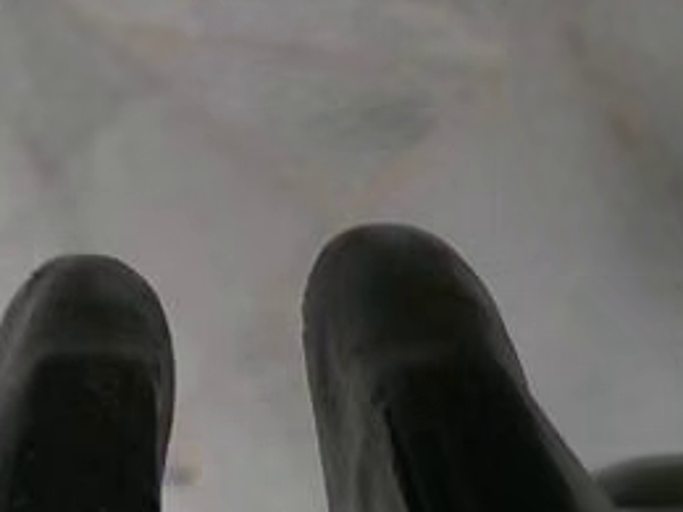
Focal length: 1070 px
Based on this photo, what's the distance between point x=421, y=82 and point x=17, y=245?
A: 26.2 centimeters
B: 13.8 centimeters
C: 3.9 centimeters
D: 7.3 centimeters
A
Quick one: depth of point x=647, y=124?
A: 65.2 centimeters
B: 37.2 centimeters
A
What's the depth of point x=214, y=481 in this frame?
A: 27.9 centimeters
B: 94.7 centimeters
C: 63.0 centimeters
D: 41.9 centimeters
C
What's the distance from my viewpoint to point x=411, y=101?
A: 126.0 centimeters
B: 64.5 centimeters
B
Say the depth of point x=421, y=82.
A: 610.8 centimeters
B: 64.6 centimeters
C: 136.6 centimeters
D: 288.9 centimeters
B
What's the camera's distance to point x=93, y=114?
A: 63.6 centimeters
B: 17.1 centimeters
C: 33.0 centimeters
D: 8.9 centimeters
A
